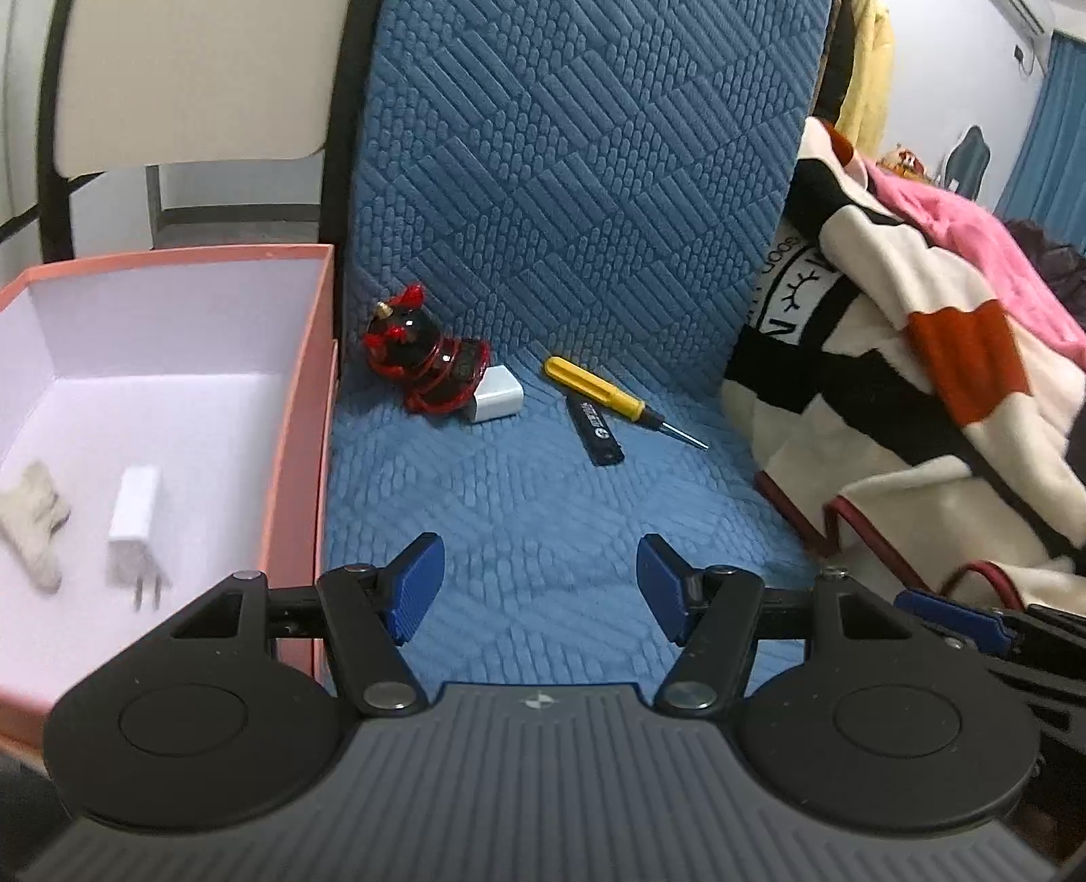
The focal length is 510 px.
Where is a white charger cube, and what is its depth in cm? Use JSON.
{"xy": [499, 393], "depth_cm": 40.9}
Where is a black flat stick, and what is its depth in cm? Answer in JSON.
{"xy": [594, 427], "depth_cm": 43.1}
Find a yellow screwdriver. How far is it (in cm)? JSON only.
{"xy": [604, 390], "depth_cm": 45.5}
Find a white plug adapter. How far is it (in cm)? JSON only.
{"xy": [136, 529], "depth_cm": 20.5}
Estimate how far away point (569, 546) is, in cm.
33.8
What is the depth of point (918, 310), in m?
0.301
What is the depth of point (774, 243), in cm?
49.2
